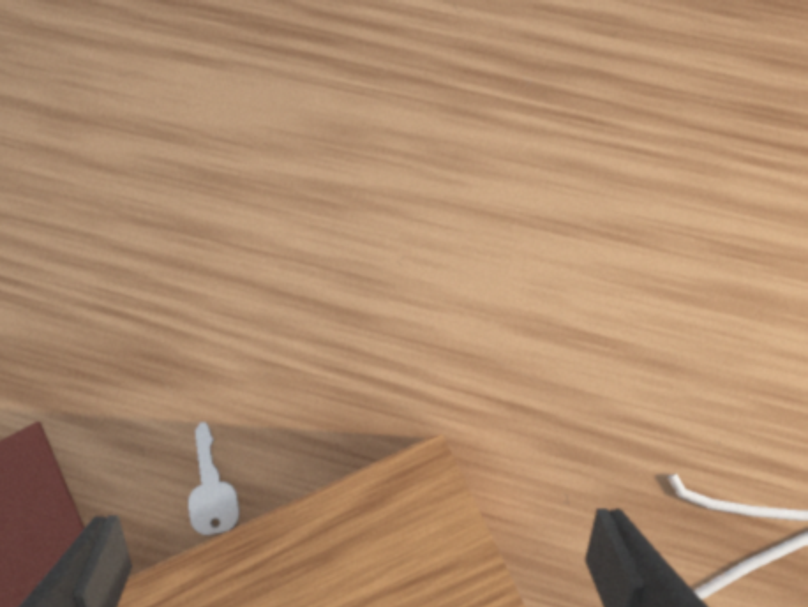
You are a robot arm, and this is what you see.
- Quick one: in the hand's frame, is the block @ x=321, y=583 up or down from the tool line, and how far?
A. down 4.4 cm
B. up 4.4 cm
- A.
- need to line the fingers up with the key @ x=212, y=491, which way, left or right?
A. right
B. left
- B.
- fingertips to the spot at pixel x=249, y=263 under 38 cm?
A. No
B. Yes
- B.
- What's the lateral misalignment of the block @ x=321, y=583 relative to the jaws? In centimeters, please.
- left 1.0 cm
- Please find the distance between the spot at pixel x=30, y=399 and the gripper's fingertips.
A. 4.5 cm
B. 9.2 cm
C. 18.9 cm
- C.
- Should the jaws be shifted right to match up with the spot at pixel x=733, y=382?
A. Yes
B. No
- A.
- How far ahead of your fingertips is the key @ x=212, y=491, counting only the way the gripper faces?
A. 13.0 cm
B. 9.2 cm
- B.
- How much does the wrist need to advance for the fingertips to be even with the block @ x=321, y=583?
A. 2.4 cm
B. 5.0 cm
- A.
